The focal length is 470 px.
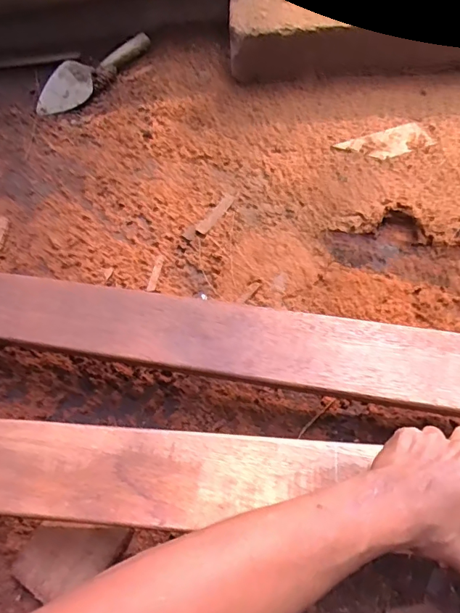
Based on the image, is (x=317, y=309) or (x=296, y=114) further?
(x=296, y=114)

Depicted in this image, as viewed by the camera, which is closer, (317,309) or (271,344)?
(271,344)

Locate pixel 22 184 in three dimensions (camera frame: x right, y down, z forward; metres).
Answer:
(-0.344, -0.203, 0.776)

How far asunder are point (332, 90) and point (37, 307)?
0.625 metres

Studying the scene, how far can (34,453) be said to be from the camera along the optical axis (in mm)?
452

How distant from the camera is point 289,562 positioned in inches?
11.49

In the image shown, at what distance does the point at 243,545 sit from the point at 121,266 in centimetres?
47.4

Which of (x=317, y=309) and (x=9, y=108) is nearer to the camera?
(x=317, y=309)

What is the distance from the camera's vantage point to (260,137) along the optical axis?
780 mm

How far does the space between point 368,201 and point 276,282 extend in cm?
19.1

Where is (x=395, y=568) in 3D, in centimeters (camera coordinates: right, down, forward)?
(16.3, 25.8, 45.9)

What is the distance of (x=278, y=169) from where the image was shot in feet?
2.437

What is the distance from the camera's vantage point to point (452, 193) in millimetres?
692

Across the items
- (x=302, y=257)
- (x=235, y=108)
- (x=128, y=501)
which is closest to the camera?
(x=128, y=501)

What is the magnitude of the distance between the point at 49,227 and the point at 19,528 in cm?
43.1

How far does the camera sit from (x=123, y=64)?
89.1 cm

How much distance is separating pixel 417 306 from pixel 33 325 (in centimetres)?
47.6

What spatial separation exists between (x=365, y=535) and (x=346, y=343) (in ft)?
0.717

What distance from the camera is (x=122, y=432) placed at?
0.457 metres

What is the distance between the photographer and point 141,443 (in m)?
0.449

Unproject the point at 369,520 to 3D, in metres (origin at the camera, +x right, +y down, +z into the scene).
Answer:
(0.097, 0.149, 0.325)

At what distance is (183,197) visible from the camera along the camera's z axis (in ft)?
2.404

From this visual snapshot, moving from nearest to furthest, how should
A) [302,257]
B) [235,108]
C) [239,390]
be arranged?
[239,390], [302,257], [235,108]
